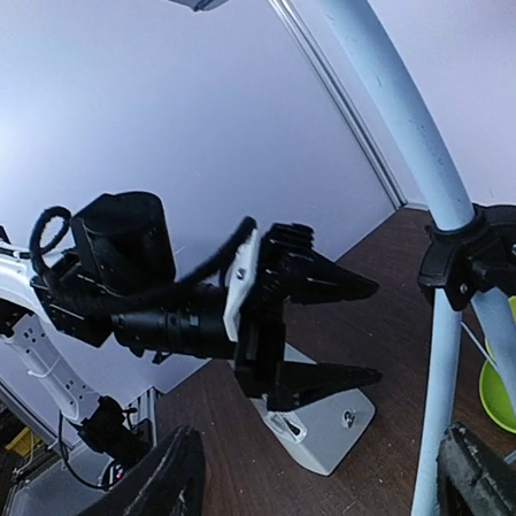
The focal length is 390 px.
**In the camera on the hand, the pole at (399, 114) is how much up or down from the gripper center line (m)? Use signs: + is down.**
-0.073

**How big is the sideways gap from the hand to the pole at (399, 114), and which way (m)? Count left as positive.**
-0.031

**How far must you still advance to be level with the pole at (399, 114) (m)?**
0.087

